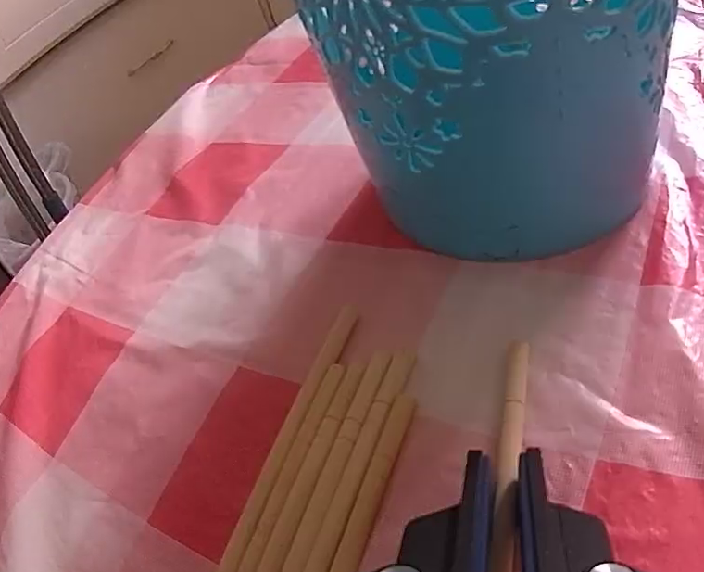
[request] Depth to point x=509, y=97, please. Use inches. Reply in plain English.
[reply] Point x=509, y=97 has a depth from the camera of 5.0 inches.
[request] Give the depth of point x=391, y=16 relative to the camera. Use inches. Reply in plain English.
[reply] The estimated depth of point x=391, y=16 from the camera is 4.7 inches.
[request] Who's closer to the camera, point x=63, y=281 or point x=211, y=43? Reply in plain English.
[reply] Between point x=63, y=281 and point x=211, y=43, the one that comes first in depth is point x=63, y=281.
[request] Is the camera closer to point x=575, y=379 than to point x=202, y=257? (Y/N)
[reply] Y
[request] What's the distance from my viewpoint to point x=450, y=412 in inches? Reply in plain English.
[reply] The range from the camera to point x=450, y=412 is 5.5 inches.
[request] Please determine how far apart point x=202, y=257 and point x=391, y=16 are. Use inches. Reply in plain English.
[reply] A straight line from point x=202, y=257 to point x=391, y=16 would be 5.2 inches long.
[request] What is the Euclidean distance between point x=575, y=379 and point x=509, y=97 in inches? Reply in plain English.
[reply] Going straight from point x=575, y=379 to point x=509, y=97 covers 2.8 inches.
